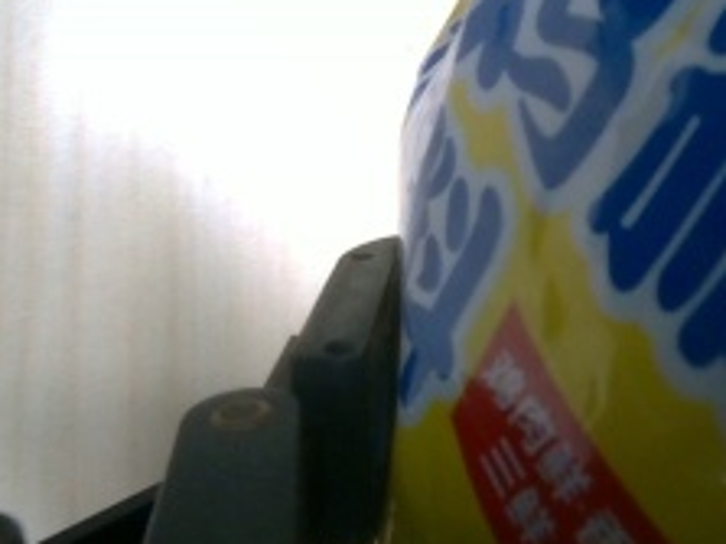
Pixel (11, 366) is at a depth of 6 inches.
The distance between the lens and pixel (242, 353) is 7 inches.
Looking through the camera, pixel (187, 379) is about 7 inches away.
Comparing pixel (307, 115) with pixel (92, 356), the object at greater depth is pixel (307, 115).
The camera depth at pixel (40, 249) is 6 inches.
